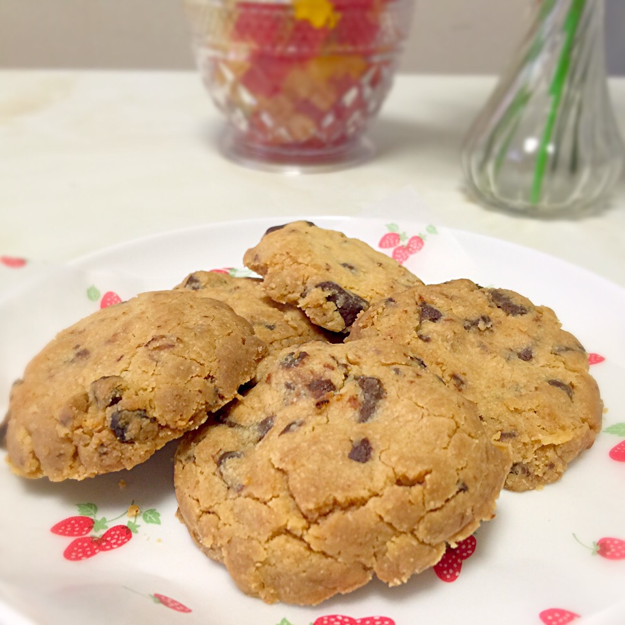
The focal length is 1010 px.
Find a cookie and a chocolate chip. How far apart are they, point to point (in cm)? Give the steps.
Cookie: at (338, 472), depth ≈ 21.4 cm
Chocolate chip: at (344, 301), depth ≈ 27.2 cm
Difference in the image plane ≈ 3.7 cm
Depth difference = 27.2 - 21.4 = 5.8 cm
Distance = √(difference in the image plane² + depth difference²) = √(3.7² + 5.8²) = 6.9 cm
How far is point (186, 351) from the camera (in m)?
0.237
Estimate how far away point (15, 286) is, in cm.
29.1
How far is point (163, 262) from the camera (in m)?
0.322
